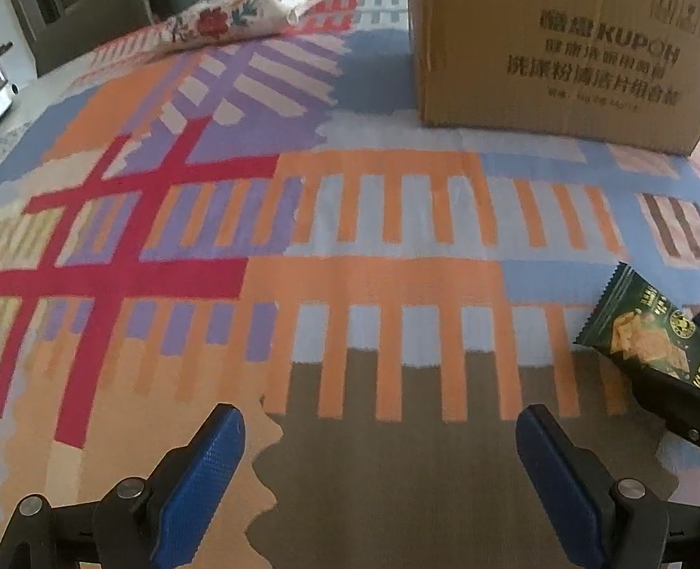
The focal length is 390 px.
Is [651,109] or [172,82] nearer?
[651,109]

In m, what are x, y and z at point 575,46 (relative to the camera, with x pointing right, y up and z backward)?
(0.128, 0.143, -0.172)

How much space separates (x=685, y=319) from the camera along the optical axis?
0.406ft

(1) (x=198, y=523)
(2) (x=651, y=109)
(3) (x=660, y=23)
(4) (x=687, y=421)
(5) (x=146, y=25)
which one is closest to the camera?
(1) (x=198, y=523)

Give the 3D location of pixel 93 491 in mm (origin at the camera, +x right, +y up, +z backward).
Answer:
(-123, -93, -136)

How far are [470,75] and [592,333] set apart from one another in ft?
0.536

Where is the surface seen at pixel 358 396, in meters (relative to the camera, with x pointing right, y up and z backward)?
(0.003, -0.044, -0.152)

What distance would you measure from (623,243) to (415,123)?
154 millimetres

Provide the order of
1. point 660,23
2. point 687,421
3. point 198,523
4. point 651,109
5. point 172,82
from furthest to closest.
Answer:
point 172,82
point 651,109
point 660,23
point 687,421
point 198,523

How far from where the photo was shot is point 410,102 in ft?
0.873

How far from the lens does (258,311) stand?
7.06 inches

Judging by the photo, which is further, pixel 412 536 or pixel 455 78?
pixel 455 78

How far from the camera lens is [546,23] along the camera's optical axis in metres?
0.165

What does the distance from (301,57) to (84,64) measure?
520 millimetres

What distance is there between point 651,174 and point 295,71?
0.305 m

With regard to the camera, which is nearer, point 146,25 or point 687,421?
point 687,421

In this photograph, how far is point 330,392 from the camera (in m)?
0.154

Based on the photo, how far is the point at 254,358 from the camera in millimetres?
166

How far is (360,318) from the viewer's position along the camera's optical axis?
6.73 inches

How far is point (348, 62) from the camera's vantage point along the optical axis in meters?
0.317

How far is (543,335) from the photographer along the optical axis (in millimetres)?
156

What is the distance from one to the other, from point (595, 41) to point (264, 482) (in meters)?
0.283

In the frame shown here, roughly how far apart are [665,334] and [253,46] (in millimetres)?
451
